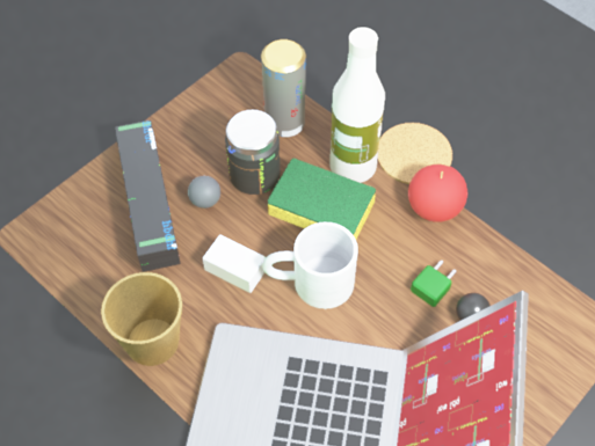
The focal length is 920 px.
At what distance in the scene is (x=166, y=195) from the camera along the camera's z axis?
3.664 feet

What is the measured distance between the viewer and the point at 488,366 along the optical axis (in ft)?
2.845

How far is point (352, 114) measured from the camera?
104.4cm

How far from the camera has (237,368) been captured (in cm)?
101.1

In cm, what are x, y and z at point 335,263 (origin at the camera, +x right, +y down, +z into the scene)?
(4.6, 4.8, 109.1)

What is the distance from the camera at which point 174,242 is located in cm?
106.6

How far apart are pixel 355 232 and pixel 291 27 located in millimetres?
371

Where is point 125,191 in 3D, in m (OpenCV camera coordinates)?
(-0.214, -0.039, 1.152)

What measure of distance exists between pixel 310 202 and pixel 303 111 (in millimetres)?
135

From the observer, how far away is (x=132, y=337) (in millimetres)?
1041

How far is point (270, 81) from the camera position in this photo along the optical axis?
1.108 m

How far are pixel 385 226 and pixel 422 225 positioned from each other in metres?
0.046

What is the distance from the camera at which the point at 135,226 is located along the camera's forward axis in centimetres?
107.8

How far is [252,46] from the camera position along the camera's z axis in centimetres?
128.5

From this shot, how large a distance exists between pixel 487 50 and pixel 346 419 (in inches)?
23.12

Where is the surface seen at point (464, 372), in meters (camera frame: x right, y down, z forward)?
(0.164, 0.147, 0.899)
